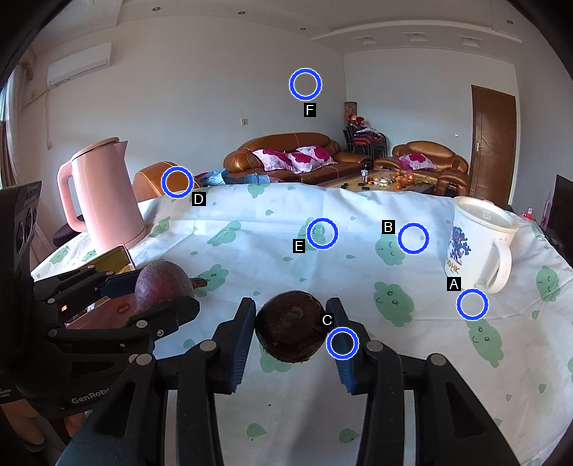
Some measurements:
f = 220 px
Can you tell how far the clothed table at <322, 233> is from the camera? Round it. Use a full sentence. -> The clothed table at <322, 233> sits 34cm from the camera.
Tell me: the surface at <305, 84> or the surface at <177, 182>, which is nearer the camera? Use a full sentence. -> Looking at the surface at <305, 84> and the surface at <177, 182>, the camera sits closer to the surface at <177, 182>.
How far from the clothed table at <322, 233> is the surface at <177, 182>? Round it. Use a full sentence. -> The 3D distance between the surface at <177, 182> and the clothed table at <322, 233> comes to 121cm.
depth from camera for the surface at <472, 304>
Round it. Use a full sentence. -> From where the picture was taken, the surface at <472, 304> is about 18cm away.
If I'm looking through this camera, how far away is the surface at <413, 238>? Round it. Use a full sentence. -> In this image, the depth of the surface at <413, 238> is roughly 30cm.
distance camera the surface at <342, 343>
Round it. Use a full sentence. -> The surface at <342, 343> is at a depth of 8cm.
